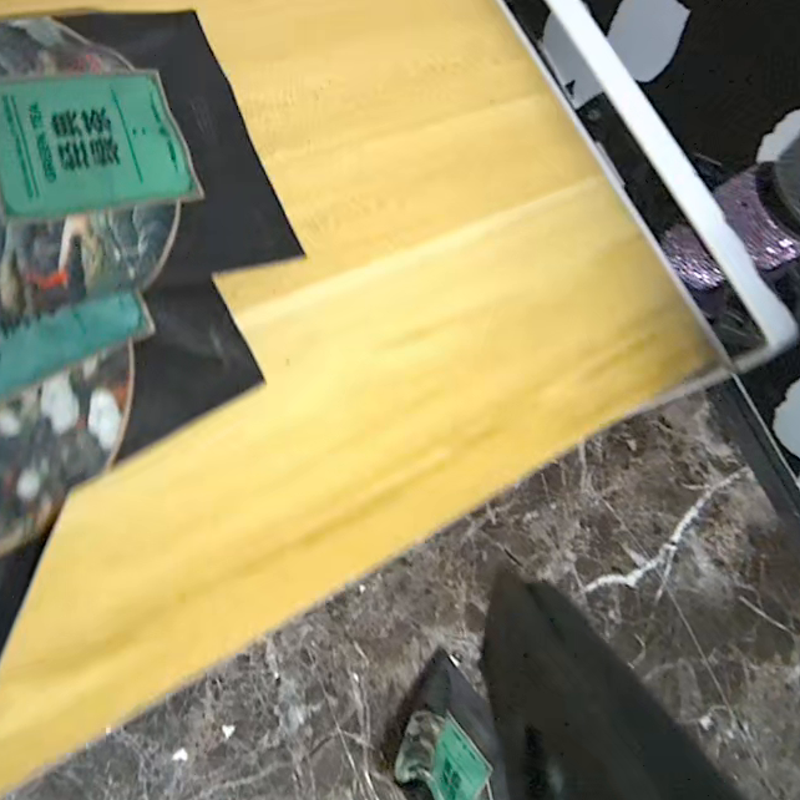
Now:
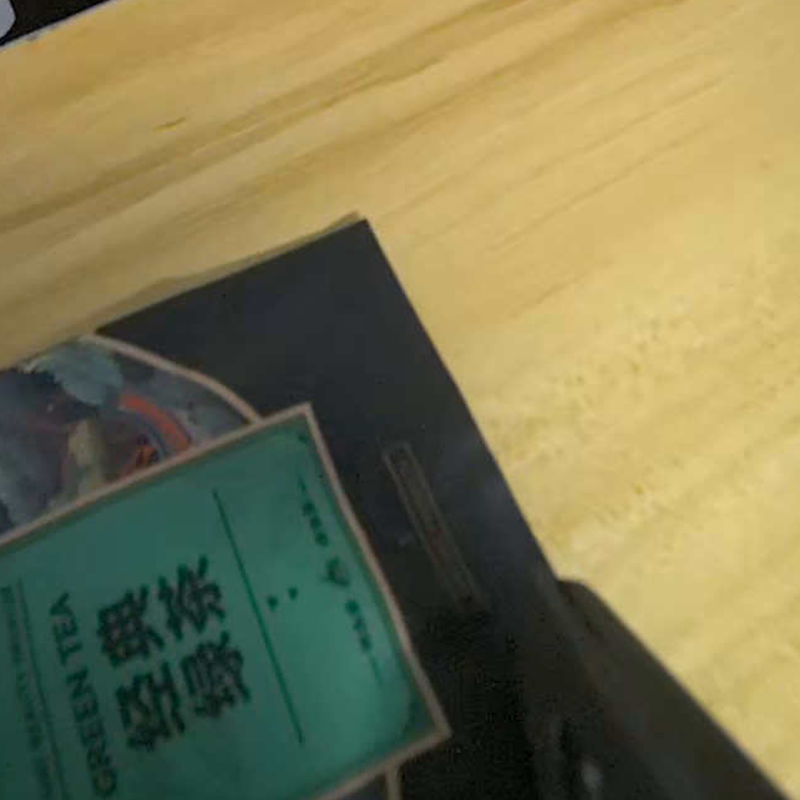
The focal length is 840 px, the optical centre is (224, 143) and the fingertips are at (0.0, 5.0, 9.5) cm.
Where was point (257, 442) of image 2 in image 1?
[132, 77]
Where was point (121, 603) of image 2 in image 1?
[63, 114]
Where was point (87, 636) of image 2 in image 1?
[46, 122]
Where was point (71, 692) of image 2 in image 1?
[37, 140]
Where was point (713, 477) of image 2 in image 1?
[341, 144]
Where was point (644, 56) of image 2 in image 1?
out of view
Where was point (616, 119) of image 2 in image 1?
out of view
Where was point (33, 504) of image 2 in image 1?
[19, 70]
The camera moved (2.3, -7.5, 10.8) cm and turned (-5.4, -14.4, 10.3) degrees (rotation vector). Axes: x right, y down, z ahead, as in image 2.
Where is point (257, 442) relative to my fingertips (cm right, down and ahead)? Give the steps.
Match in image 1: (132, 77)
Lens distortion: small
Without the rotation = (132, 77) rotated by (5.4, 14.4, -10.3) degrees = (326, -5)
Disparity in y = -5 - 442 = -447 px
Pixels from centre = -5 - 143 = -148 px
Depth = (focal length * move down - pixels from centre * move ahead) / disparity = (840 * (-7.5) - (-148) * 10.8) / (-447) = (-6300 - (-1598.4)) / (-447) = -4701.6 / (-447) = 10.5 cm
Right of the camera: about 0.4 cm
Down from the camera: about 3.5 cm
Offset = (right, down, depth) - fingertips = (0.4, 3.5, 10.5) - (0.0, 5.0, 9.5) = (0.4, -1.5, 1.0) cm
Between the fingers? no
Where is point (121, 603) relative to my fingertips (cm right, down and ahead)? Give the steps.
Match in image 1: (63, 114)
Lens distortion: small
Without the rotation = (63, 114) rotated by (5.4, 14.4, -10.3) degrees = (265, 46)
Disparity in y = 46 - 603 = -557 px
Pixels from centre = 46 - 143 = -97 px
Depth = (focal length * move down - pixels from centre * move ahead) / disparity = (840 * (-7.5) - (-97) * 10.8) / (-557) = (-6300 - (-1047.6)) / (-557) = -5252.4 / (-557) = 9.4 cm
Right of the camera: about -1.1 cm
Down from the camera: about 4.9 cm
Offset = (right, down, depth) - fingertips = (-1.1, 4.9, 9.4) - (0.0, 5.0, 9.5) = (-1.1, -0.1, -0.1) cm
Between the fingers? yes
